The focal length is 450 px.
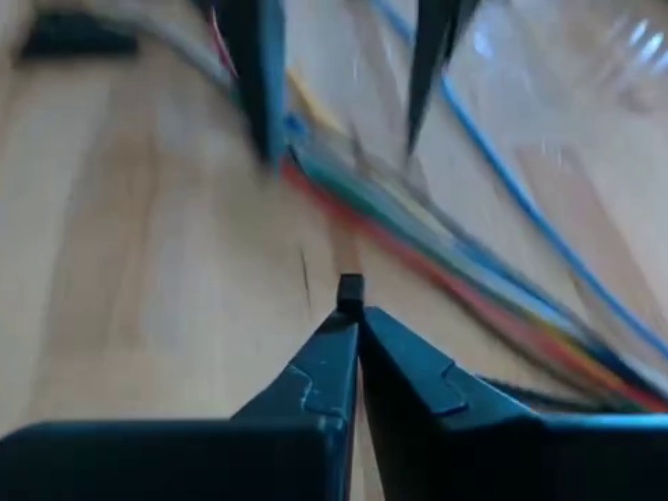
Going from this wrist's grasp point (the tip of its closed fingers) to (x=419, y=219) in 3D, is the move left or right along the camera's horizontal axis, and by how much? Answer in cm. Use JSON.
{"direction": "right", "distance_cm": 2.5}

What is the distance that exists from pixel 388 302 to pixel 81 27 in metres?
0.186

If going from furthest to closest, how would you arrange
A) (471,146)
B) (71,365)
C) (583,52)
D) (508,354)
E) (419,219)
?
(583,52) > (471,146) > (419,219) > (508,354) > (71,365)

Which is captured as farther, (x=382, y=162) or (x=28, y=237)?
(x=382, y=162)

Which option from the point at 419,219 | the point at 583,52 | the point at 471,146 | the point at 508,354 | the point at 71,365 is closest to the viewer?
the point at 71,365

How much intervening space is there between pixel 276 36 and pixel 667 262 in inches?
6.58

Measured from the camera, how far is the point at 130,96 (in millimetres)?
185

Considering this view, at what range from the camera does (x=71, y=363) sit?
0.412 ft

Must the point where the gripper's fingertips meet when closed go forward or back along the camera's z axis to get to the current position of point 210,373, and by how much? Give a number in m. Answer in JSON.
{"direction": "forward", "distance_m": 0.021}

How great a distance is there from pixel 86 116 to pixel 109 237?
0.061 metres

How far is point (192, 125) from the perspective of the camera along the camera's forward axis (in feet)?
0.593

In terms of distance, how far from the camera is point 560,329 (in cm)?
15.5

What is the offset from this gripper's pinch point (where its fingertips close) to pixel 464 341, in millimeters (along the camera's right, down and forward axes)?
(35, 11, 38)

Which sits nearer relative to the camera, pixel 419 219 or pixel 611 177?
pixel 419 219

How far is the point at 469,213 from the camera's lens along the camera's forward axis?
176 millimetres

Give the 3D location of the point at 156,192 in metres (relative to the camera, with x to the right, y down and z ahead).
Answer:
(-0.065, -0.021, 0.161)

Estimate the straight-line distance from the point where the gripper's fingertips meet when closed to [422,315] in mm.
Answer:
46

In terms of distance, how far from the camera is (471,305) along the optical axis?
15.4 centimetres

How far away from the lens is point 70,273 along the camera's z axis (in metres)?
0.140

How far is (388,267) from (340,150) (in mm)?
56

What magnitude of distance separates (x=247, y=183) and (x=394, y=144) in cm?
6.5

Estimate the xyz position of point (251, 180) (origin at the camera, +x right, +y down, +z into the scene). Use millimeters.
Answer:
(-32, -27, 170)

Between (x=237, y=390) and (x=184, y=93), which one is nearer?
(x=237, y=390)

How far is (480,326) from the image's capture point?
151 millimetres

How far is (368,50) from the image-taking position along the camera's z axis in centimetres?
22.4

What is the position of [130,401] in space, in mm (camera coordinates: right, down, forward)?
(-57, 42, 123)

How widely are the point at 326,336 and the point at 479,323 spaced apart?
0.273 feet
